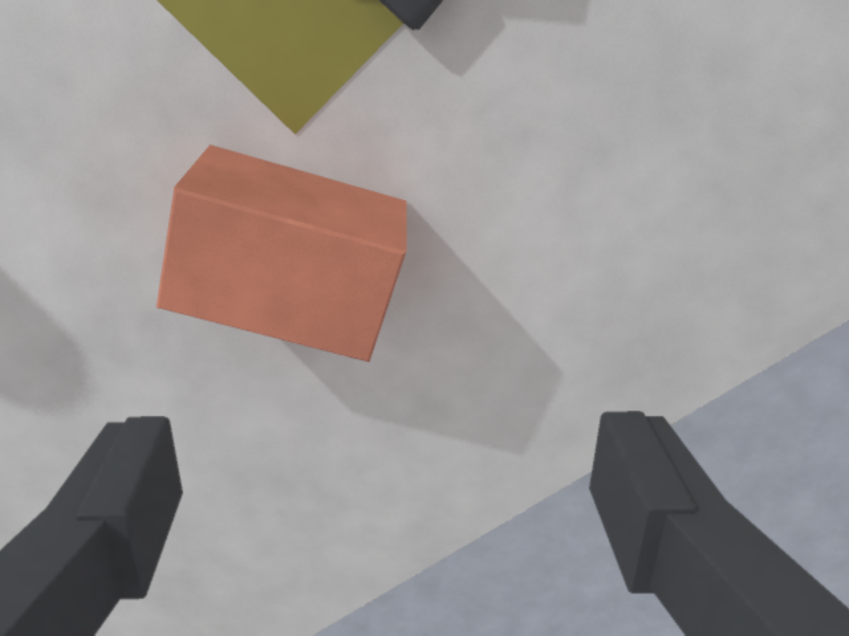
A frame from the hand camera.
closer to TCP (the surface at [37, 178]/the block at pixel [283, 253]) = the block at pixel [283, 253]
the surface at [264, 129] horizontal side vs hand = left
gripper-frame up/down to the surface at [264, 129] = up by 0.9 cm
TCP to the surface at [264, 129] along tool axis = 21.6 cm
